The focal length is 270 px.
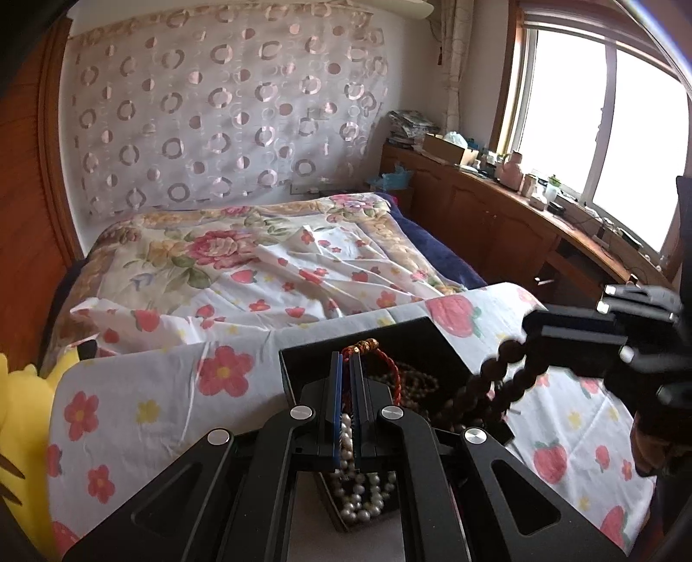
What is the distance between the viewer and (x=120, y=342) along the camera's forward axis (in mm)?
418

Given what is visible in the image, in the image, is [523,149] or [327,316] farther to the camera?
[523,149]

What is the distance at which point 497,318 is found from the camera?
31.2cm

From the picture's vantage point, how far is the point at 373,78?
146.0 cm

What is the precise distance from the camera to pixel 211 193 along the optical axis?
1569 mm

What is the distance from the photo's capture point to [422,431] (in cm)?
6.7

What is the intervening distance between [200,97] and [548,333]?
1.87 meters

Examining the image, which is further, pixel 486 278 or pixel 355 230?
pixel 486 278

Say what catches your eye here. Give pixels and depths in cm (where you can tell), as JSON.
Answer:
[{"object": "box", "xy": [424, 333], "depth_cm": 21.4}, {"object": "brown beads", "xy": [493, 369], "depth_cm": 10.8}, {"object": "red cord", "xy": [385, 357]}]

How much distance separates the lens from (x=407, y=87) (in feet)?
5.26

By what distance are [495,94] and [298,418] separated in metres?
2.13

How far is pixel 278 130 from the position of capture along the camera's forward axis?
4.927 feet

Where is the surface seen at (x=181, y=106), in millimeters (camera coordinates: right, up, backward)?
(-1008, 1156, -1088)

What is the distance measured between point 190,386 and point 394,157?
204.4 centimetres

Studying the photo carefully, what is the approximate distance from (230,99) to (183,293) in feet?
4.50

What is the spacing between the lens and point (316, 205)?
1156 millimetres

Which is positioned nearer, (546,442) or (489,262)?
(546,442)

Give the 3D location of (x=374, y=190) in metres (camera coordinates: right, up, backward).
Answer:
(0.193, 0.686, -1.666)
